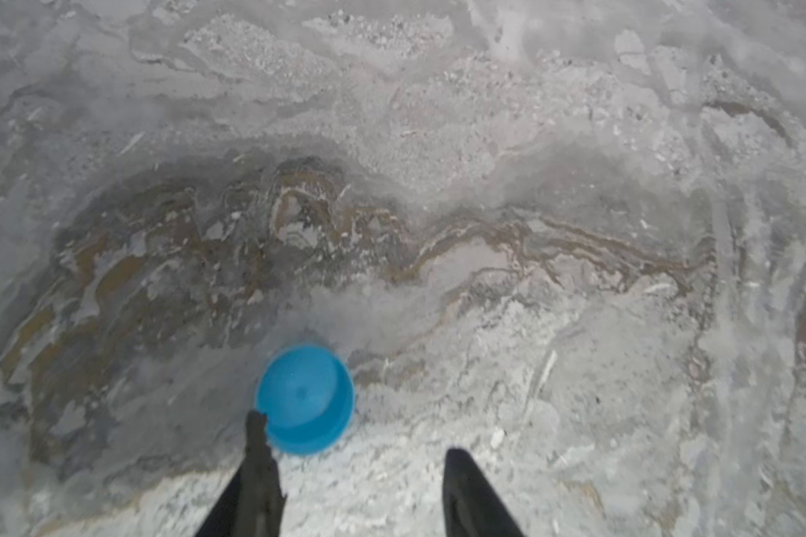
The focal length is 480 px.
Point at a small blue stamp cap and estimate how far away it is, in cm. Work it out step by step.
Position in the image: (305, 399)
Opposite edges: (267, 417), (352, 380)
Size in the image = √((352 - 267)² + (417 - 380)²) = 93 px
True size ≈ 2.4 cm
Depth = focal length × true size / size in the image = 480 × 2.4 / 93 = 12.4 cm
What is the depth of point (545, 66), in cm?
15.9
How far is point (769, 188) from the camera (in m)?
0.172
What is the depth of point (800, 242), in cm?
17.2
